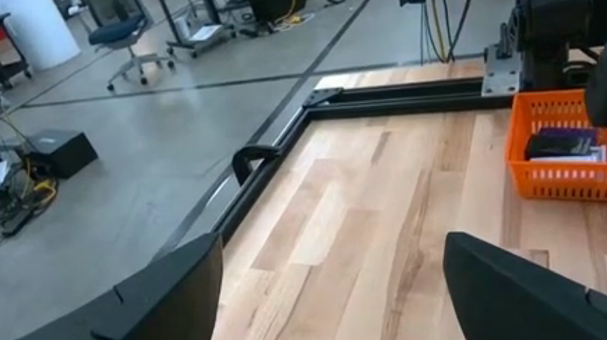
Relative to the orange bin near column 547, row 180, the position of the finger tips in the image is lower.
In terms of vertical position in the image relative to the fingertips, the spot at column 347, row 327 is further down.
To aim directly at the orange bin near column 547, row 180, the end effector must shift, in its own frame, down.
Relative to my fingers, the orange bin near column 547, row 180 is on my right.
